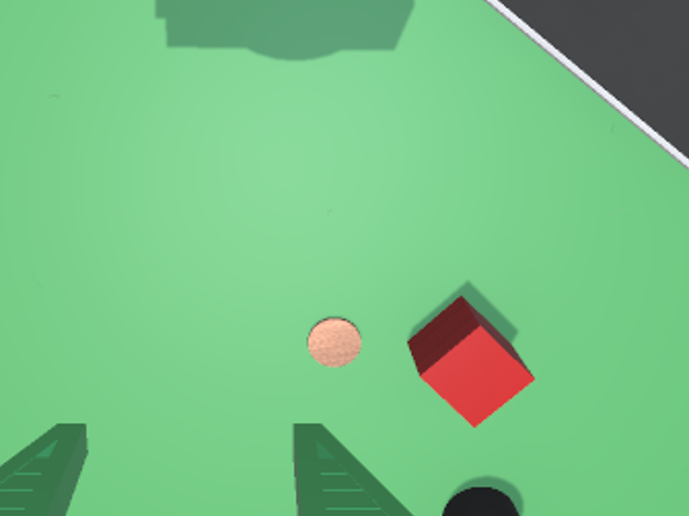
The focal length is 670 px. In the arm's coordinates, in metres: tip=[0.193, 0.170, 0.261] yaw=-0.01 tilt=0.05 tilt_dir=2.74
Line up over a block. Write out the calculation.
Block: pixel (467, 362)
Where the gripper would land: (252, 163)
Error right in the picture ≈ 0.088 m
Error up in the picture ≈ -0.074 m
Picture right, in the arm's axes = (cos(yaw), sin(yaw)) = (cos(-0.01), sin(-0.01)) = (1.000, -0.010)
Picture up, in the arm's axes = (-sin(yaw), cos(yaw)) = (0.010, 1.000)
Move = error right × picture right + error up × picture up = 0.088 × (1.000, -0.010) + (-0.074) × (0.010, 1.000) = (0.087, -0.075) m
Target = tip + move = (0.193, 0.170) + (0.087, -0.075) = (0.280, 0.095) m
Distance to move = √(0.087² + (-0.075)²) = 0.115 m
Already lined up (within 0.02 m)? 0.115 ≥ 0.02, so no
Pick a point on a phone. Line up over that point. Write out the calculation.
Phone: pixel (655, 11)
Where the gripper would land: (252, 163)
Error right in the picture ≈ 0.151 m
Error up in the picture ≈ 0.062 m
Picture right, in the arm's axes = (cos(yaw), sin(yaw)) = (cos(-0.01), sin(-0.01)) = (1.000, -0.010)
Picture up, in the arm's axes = (-sin(yaw), cos(yaw)) = (0.010, 1.000)
Move = error right × picture right + error up × picture up = 0.151 × (1.000, -0.010) + 0.062 × (0.010, 1.000) = (0.152, 0.060) m
Target = tip + move = (0.193, 0.170) + (0.152, 0.060) = (0.345, 0.230) m
Distance to move = √(0.152² + 0.060²) = 0.163 m
Already lined up (within 0.02 m)? 0.163 ≥ 0.02, so no
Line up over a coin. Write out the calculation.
Coin: pixel (334, 342)
Where the gripper would land: (252, 163)
Error right in the picture ≈ 0.037 m
Error up in the picture ≈ -0.081 m
Picture right, in the arm's axes = (cos(yaw), sin(yaw)) = (cos(-0.01), sin(-0.01)) = (1.000, -0.010)
Picture up, in the arm's axes = (-sin(yaw), cos(yaw)) = (0.010, 1.000)
Move = error right × picture right + error up × picture up = 0.037 × (1.000, -0.010) + (-0.081) × (0.010, 1.000) = (0.036, -0.081) m
Target = tip + move = (0.193, 0.170) + (0.036, -0.081) = (0.229, 0.089) m
Distance to move = √(0.036² + (-0.081)²) = 0.089 m
Already lined up (within 0.02 m)? 0.089 ≥ 0.02, so no
